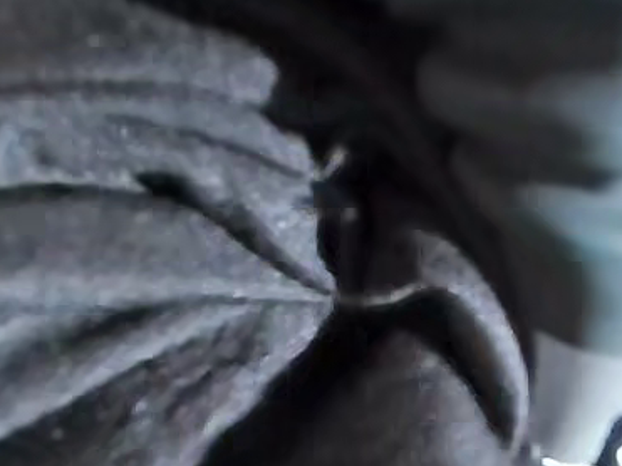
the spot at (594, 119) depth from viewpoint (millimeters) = 66
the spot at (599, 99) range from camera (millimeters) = 64
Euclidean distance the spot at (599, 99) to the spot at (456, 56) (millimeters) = 18
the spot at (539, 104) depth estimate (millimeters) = 68
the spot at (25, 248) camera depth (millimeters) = 59
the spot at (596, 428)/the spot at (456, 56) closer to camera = spot at (456, 56)
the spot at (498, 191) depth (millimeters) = 79
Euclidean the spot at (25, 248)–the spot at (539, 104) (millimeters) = 62
